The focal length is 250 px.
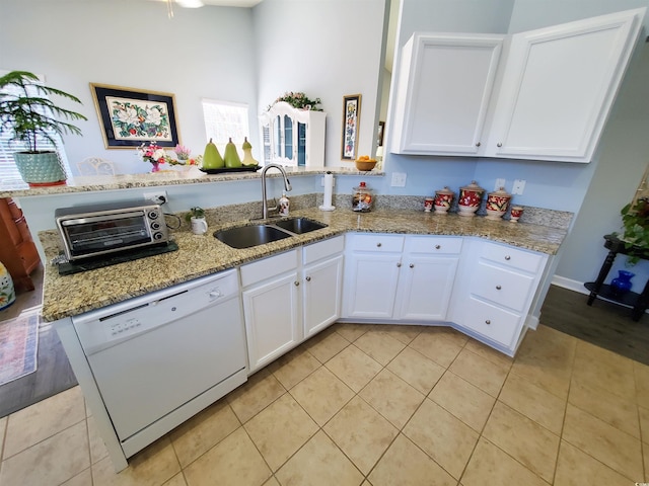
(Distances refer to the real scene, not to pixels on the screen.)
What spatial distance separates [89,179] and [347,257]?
1633 mm

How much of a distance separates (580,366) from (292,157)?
4.04 meters

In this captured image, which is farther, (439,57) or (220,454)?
(439,57)

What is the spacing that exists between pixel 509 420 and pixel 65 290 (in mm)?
2212

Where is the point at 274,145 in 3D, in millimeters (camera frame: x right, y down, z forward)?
(-916, -1786, 4625)

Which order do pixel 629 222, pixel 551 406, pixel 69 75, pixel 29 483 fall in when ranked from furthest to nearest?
pixel 69 75 → pixel 629 222 → pixel 551 406 → pixel 29 483

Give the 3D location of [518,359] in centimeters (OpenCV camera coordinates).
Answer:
(139, 84, 182)

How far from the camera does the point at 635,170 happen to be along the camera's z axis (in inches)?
87.0

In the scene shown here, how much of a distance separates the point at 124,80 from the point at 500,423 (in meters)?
5.74

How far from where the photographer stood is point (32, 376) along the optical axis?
1617mm

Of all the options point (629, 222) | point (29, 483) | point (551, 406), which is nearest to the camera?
point (29, 483)

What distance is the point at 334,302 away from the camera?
6.41ft

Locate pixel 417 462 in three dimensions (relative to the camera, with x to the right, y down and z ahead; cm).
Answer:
(45, 105, 122)

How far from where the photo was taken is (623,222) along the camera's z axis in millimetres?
2316

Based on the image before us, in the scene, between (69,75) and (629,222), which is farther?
(69,75)

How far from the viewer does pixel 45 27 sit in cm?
319

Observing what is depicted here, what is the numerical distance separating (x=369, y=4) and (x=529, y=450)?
446 cm

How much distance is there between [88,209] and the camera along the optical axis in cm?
117

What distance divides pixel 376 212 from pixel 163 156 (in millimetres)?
2564

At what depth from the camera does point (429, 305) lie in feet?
6.56

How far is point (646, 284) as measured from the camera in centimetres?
219

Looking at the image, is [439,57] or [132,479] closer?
[132,479]

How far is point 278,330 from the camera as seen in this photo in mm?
1605
